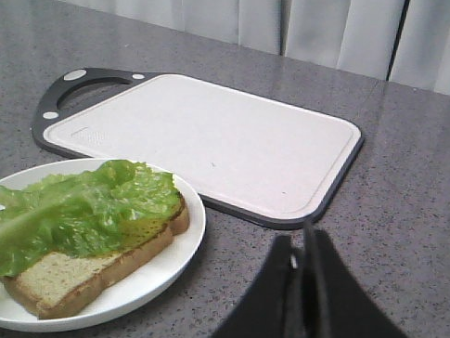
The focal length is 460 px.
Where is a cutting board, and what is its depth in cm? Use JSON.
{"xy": [265, 161], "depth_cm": 49.3}
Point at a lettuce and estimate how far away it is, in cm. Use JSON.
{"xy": [88, 214], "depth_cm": 33.6}
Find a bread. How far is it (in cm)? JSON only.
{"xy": [56, 288], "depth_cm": 29.3}
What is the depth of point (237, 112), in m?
0.588
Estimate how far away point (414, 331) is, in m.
0.326
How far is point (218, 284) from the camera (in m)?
0.337
